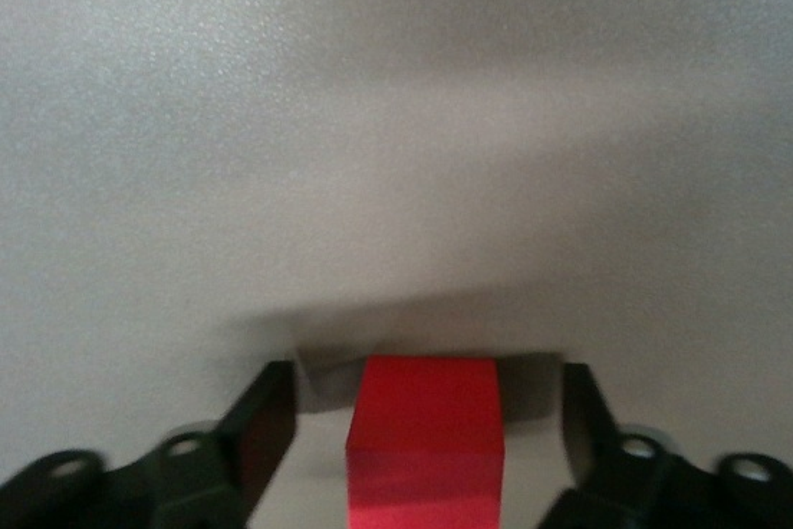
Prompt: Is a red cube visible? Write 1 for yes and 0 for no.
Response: 1

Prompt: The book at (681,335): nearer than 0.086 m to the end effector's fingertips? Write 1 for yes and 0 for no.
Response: book not found

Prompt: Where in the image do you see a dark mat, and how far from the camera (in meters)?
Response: no dark mat in view

